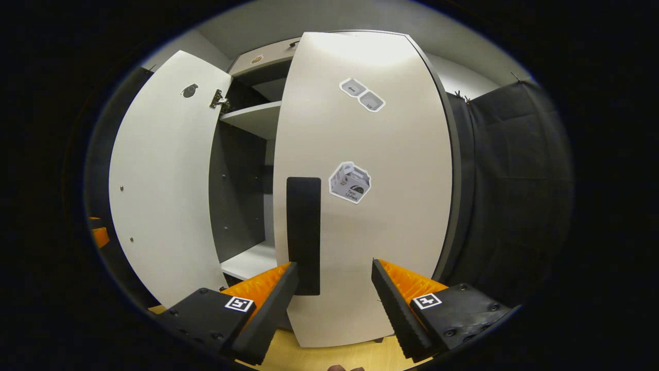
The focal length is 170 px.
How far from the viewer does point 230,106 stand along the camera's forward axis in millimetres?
332

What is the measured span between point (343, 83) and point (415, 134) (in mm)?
129

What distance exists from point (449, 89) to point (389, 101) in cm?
122.0

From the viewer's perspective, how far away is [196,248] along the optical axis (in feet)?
0.820

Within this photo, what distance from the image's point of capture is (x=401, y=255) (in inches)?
7.79

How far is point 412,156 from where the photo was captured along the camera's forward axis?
0.628 ft

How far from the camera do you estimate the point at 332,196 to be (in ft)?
0.640

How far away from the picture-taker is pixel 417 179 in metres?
0.192

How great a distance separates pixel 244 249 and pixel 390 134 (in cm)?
53.4

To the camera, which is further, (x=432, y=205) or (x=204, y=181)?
(x=204, y=181)

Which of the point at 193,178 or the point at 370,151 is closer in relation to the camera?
the point at 370,151

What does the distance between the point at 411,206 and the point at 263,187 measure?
528 millimetres

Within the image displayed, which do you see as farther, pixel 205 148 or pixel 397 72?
pixel 205 148

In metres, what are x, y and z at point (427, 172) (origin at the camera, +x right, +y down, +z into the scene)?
(0.129, -0.025, 0.192)

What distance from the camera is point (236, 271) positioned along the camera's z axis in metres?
0.318

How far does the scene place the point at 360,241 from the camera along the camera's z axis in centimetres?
19.8

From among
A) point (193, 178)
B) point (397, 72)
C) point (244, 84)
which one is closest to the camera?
point (397, 72)

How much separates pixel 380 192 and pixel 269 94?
1.797 feet

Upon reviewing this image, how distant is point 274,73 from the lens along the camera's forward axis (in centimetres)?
33.0

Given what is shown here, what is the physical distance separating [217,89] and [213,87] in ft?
0.047

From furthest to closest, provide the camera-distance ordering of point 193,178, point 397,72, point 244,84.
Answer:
point 244,84
point 193,178
point 397,72

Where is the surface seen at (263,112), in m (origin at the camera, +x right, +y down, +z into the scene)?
(-0.152, -0.199, 0.315)

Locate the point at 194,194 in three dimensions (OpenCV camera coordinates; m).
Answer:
(-0.284, 0.011, 0.261)
